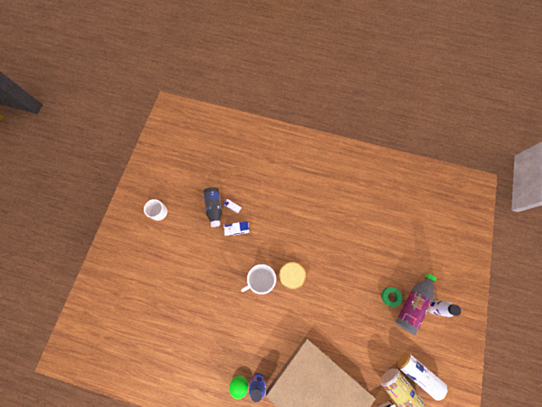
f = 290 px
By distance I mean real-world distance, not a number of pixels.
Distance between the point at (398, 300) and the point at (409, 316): 6 centimetres
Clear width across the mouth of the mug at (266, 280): 8 centimetres
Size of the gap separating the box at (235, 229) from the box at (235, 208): 4 centimetres
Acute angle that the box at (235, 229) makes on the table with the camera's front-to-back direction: 79°
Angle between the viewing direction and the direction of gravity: 16°
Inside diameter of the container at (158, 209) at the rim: 6 centimetres
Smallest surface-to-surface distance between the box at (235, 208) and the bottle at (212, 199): 1 centimetre
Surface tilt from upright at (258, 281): 89°
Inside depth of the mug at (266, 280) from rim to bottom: 7 centimetres
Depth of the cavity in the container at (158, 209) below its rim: 5 centimetres
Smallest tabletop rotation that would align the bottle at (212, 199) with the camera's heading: 11°
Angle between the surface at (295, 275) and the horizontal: 0°
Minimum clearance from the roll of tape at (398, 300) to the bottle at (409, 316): 1 centimetre
